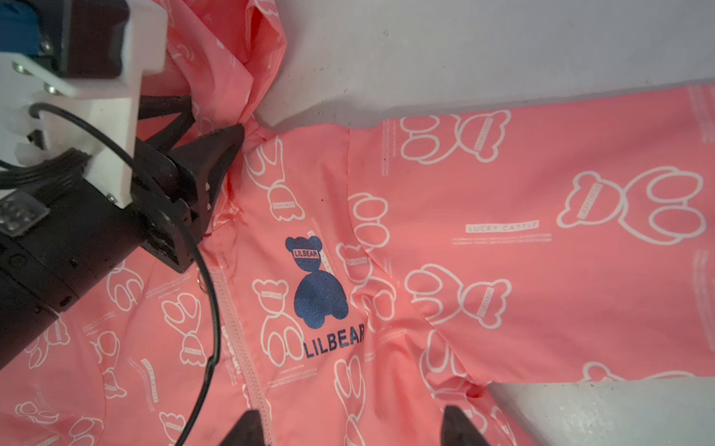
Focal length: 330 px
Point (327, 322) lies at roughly 24.2cm from the camera.
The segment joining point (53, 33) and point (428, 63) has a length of 20.8cm.
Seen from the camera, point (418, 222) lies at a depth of 21.5cm.
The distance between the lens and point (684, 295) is 17.7cm.
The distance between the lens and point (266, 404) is 26.5cm.
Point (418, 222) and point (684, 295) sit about 14.4cm from each other.
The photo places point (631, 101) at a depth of 19.5cm.
